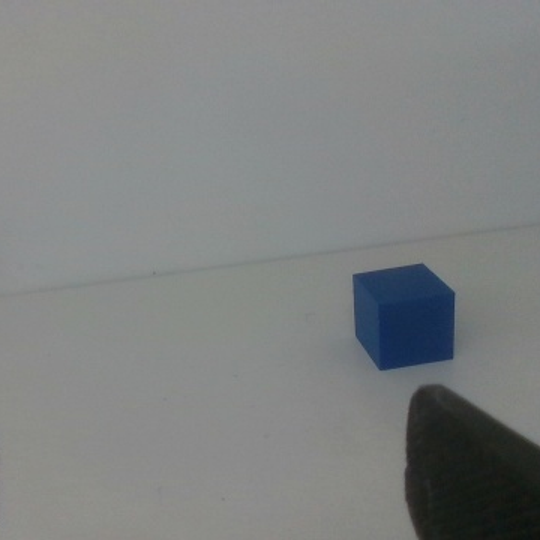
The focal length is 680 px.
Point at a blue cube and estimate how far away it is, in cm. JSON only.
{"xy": [404, 315], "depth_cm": 42.3}
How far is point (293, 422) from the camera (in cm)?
40.4
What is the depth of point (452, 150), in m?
0.60
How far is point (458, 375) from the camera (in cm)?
42.7
